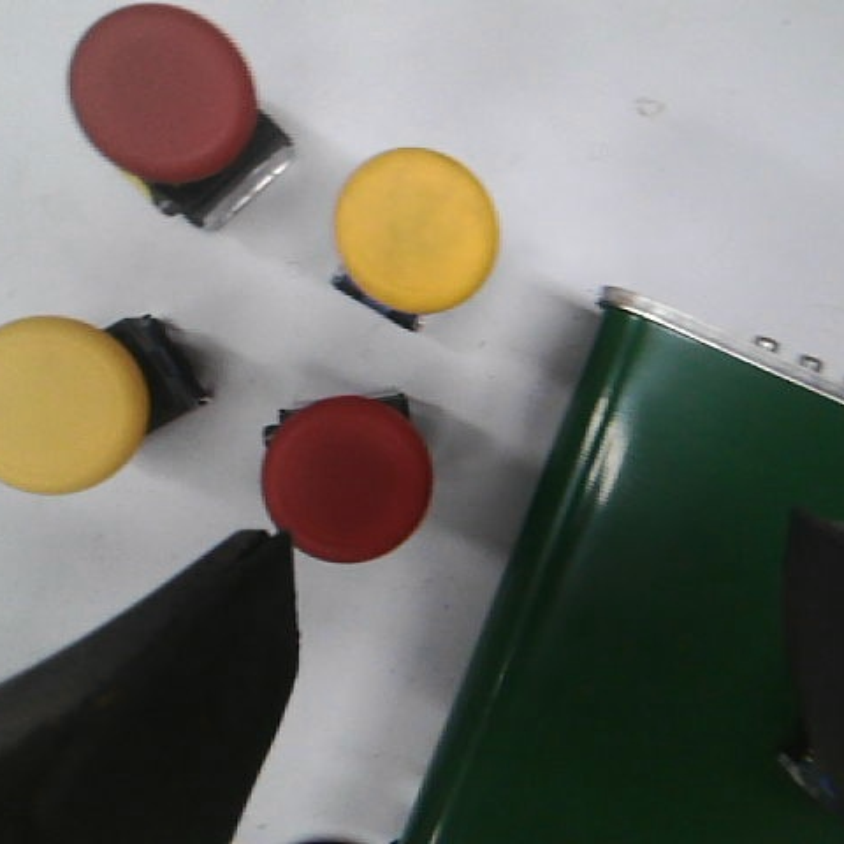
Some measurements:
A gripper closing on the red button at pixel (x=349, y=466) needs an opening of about 3.7 cm.
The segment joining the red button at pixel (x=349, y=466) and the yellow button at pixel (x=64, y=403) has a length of 6.0 cm.
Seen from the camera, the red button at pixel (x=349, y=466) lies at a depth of 19.6 cm.
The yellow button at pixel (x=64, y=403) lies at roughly 18.4 cm from the camera.
